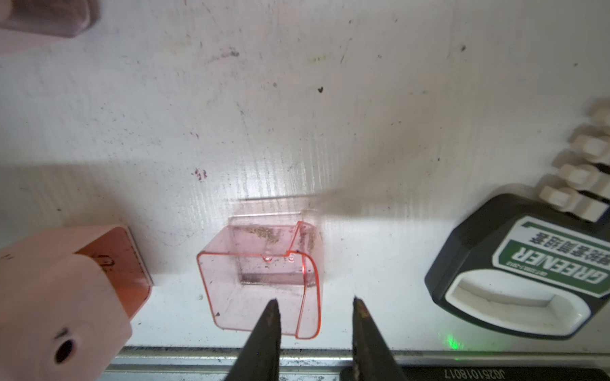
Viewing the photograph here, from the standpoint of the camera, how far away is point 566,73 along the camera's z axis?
99 mm

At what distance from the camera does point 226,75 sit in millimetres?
113

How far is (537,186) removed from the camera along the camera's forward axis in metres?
0.117

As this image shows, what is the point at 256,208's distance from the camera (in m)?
0.138

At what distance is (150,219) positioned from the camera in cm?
14.5

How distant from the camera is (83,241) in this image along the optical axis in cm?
12.4

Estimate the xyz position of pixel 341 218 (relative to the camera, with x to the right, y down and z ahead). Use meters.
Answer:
(0.023, 0.016, 0.139)

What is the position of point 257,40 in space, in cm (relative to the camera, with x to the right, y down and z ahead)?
(-2.2, -6.6, 10.7)

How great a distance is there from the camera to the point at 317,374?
0.188 meters

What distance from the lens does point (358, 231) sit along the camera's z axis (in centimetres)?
14.1

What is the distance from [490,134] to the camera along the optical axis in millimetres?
113

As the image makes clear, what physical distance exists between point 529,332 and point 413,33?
0.577 ft

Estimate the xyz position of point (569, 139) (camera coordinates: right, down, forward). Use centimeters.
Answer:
(13.2, -2.4, 10.8)

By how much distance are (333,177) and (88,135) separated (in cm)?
13.6

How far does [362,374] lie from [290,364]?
13.1 centimetres

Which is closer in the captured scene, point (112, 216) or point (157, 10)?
point (157, 10)

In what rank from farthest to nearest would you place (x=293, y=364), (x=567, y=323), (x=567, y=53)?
(x=293, y=364), (x=567, y=323), (x=567, y=53)

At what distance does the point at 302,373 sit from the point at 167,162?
18.1cm

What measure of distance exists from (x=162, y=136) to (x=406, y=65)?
0.130 m

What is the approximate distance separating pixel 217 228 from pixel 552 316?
216mm

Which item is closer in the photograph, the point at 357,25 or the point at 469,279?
the point at 357,25

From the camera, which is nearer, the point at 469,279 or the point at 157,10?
the point at 157,10

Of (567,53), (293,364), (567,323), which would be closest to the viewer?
(567,53)
